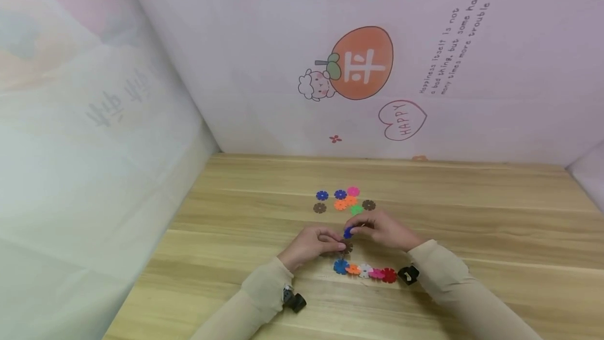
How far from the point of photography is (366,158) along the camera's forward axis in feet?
2.312

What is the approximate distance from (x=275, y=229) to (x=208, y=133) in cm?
40.8

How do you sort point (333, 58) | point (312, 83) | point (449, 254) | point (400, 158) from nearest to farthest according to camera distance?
point (449, 254) → point (333, 58) → point (312, 83) → point (400, 158)

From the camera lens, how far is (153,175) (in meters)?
0.513

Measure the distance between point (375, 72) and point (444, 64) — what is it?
0.415 feet

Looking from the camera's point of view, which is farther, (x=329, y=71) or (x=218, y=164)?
(x=218, y=164)

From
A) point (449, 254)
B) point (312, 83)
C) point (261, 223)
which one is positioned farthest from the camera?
point (261, 223)

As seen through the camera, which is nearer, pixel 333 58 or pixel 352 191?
pixel 333 58

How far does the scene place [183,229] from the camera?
0.560m

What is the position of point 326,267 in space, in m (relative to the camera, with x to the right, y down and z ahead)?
(0.051, 0.228, 0.486)

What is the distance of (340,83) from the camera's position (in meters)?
0.506

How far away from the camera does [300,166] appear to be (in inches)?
27.47

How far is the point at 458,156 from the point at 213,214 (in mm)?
695

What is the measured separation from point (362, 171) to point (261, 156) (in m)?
0.315

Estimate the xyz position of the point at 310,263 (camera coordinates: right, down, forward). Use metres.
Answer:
(0.019, 0.221, 0.491)

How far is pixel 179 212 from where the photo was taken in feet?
1.977

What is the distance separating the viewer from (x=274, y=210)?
597 millimetres

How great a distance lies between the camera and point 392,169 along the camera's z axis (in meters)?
0.657

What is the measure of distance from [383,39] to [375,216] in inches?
14.22

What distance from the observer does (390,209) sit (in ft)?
1.875

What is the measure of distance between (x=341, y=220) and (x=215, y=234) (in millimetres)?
301

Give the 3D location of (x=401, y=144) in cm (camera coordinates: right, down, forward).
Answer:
(27.2, -7.8, 63.4)

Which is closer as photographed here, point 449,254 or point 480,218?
point 449,254
